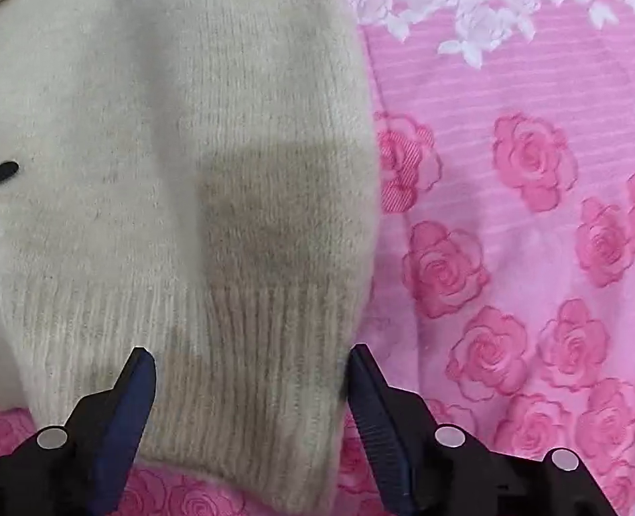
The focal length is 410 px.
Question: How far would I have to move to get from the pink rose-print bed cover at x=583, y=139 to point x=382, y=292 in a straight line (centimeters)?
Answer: Around 10.5 cm.

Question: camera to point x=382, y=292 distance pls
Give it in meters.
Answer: Roughly 0.133 m from the viewpoint.

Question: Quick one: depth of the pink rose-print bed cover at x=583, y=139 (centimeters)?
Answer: Estimated at 13.7 cm.

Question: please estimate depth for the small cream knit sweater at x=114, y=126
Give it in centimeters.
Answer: Its depth is about 14.0 cm.

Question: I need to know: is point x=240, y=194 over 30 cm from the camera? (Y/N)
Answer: N.

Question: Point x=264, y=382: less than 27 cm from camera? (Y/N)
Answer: Y.

